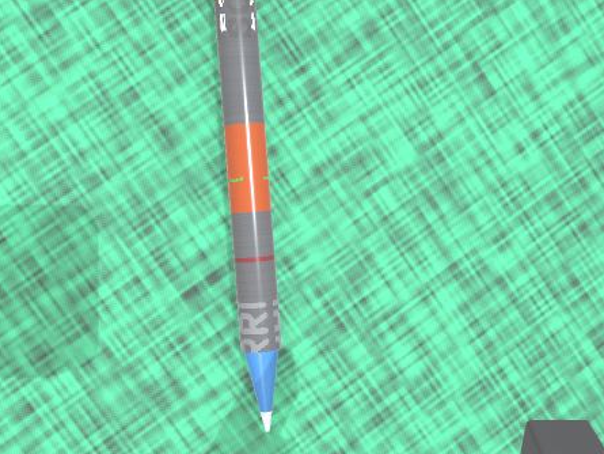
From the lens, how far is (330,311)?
20.7 centimetres

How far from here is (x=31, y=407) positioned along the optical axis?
195 millimetres

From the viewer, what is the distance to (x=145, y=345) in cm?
20.0

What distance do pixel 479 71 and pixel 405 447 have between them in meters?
0.12

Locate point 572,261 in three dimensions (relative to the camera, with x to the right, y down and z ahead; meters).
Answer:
(0.083, 0.011, 0.218)

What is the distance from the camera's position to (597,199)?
21.9 centimetres

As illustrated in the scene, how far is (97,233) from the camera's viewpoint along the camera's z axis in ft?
0.65

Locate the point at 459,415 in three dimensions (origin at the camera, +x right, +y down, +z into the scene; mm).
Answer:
(48, 57, 214)

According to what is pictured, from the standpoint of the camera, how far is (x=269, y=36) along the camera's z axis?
20.2 centimetres

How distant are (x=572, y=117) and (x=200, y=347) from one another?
13.2 centimetres

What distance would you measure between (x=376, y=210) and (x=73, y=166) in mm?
88

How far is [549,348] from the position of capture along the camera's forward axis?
21.8 centimetres

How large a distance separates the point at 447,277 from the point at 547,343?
3.8 centimetres

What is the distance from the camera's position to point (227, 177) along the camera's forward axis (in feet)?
0.66

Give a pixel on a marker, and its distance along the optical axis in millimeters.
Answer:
(249, 182), 191 millimeters
